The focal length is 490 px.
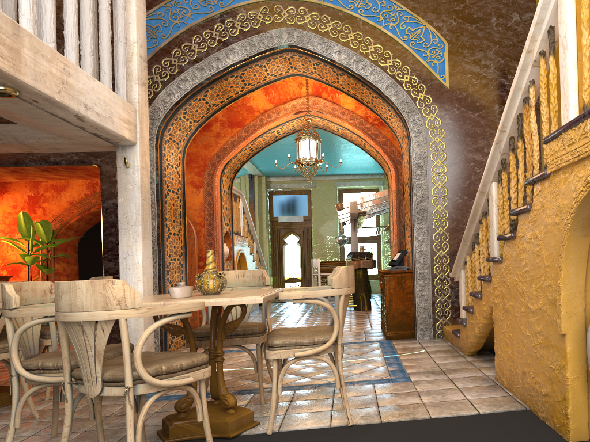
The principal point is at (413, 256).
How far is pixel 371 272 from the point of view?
18.3 m

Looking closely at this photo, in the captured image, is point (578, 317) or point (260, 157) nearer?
point (578, 317)

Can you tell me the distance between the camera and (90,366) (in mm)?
2669

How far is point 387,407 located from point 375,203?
945 cm

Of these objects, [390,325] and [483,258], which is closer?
[483,258]

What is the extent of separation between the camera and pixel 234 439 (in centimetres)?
345

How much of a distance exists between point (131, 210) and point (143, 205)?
0.40 feet

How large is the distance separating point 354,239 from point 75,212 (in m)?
6.08

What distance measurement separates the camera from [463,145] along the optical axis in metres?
7.47

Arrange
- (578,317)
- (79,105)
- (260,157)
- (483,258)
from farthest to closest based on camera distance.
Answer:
1. (260,157)
2. (483,258)
3. (79,105)
4. (578,317)

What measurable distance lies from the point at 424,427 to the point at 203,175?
841 centimetres

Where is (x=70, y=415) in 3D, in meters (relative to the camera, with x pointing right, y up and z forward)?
(-1.95, -0.91, 2.82)

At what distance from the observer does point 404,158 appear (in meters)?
8.16

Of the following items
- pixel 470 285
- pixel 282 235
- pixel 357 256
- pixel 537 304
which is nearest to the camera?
pixel 537 304

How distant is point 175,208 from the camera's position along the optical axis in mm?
7545

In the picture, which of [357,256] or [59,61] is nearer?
[59,61]

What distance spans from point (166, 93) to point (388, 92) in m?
3.10

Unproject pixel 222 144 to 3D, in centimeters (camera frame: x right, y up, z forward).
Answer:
(-398, 230, 1011)

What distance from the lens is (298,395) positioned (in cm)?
451

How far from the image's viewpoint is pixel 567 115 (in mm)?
3114

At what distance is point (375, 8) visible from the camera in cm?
730

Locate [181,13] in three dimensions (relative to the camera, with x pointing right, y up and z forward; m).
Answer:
(-3.35, 3.45, 6.98)

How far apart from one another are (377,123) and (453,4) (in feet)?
11.4
